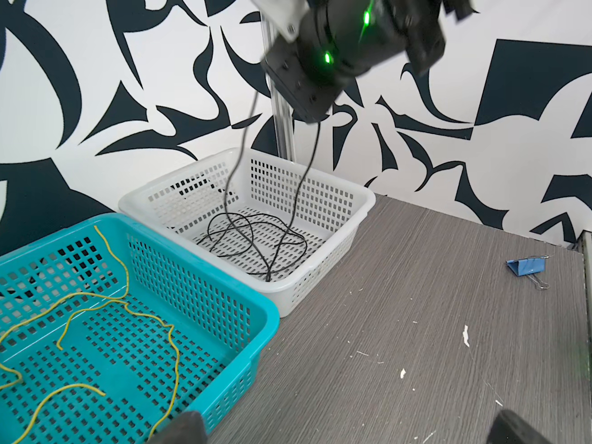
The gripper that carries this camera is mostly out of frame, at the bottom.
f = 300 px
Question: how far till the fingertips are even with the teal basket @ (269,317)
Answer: 19.7 centimetres

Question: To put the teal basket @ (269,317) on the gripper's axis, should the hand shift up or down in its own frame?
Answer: down

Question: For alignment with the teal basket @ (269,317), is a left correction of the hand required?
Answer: yes

